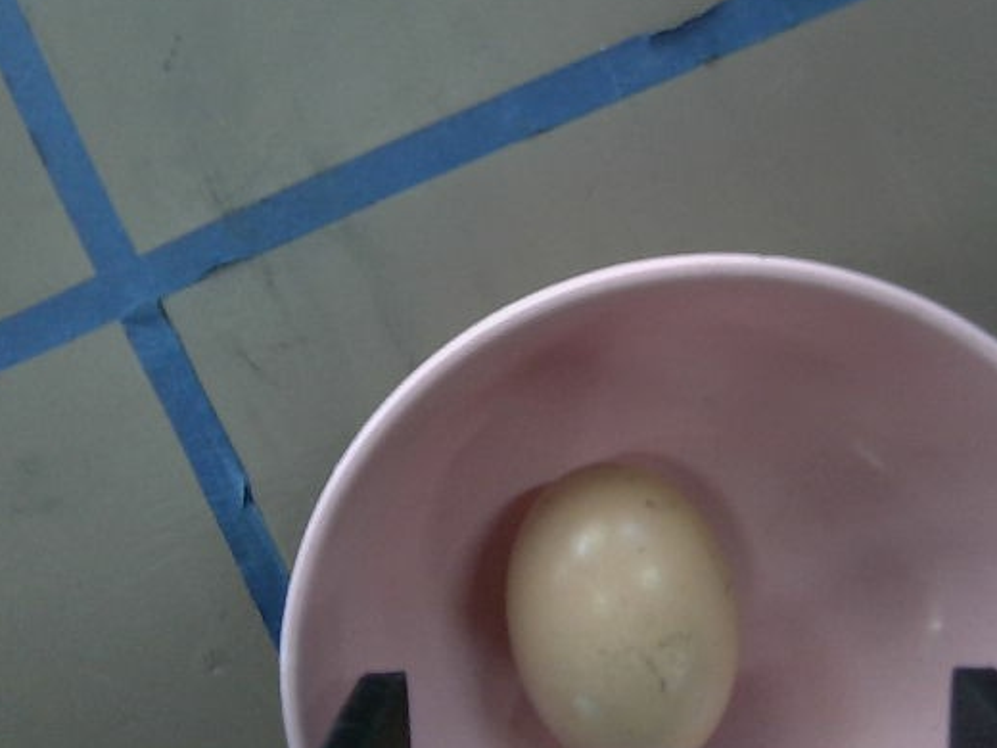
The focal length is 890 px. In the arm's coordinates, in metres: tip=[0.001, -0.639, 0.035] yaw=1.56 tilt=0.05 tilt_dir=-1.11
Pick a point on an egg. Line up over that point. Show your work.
Egg: at (620, 618)
Spot straight below the gripper: (674, 691)
Offset right in the image: about -0.009 m
Offset up in the image: about 0.014 m
Image right, in the arm's axes = (cos(yaw), sin(yaw)) = (cos(1.56), sin(1.56)) = (0.011, 1.000)
Image up, in the arm's axes = (-sin(yaw), cos(yaw)) = (-1.000, 0.011)
Move = offset right * image right + offset up * image up = -0.009 * (0.011, 1.000) + 0.014 * (-1.000, 0.011) = (-0.014, -0.009) m
Target = tip + move = (0.001, -0.639) + (-0.014, -0.009) = (-0.013, -0.648) m
Length of the move = sqrt((-0.014)^2 + (-0.009)^2) = 0.017 m
Already lined up (within 0.02 m)? 0.017 < 0.02, so yes
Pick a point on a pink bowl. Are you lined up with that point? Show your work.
Pink bowl: at (907, 484)
Spot straight below the gripper: (674, 691)
Offset right in the image: about 0.044 m
Offset up in the image: about 0.036 m
Image right, in the arm's axes = (cos(yaw), sin(yaw)) = (cos(1.56), sin(1.56)) = (0.011, 1.000)
Image up, in the arm's axes = (-sin(yaw), cos(yaw)) = (-1.000, 0.011)
Move = offset right * image right + offset up * image up = 0.044 * (0.011, 1.000) + 0.036 * (-1.000, 0.011) = (-0.036, 0.044) m
Target = tip + move = (0.001, -0.639) + (-0.036, 0.044) = (-0.035, -0.595) m
Length of the move = sqrt((-0.036)^2 + 0.044^2) = 0.057 m
Lined up (within 0.02 m)? 0.057 >= 0.02, so no
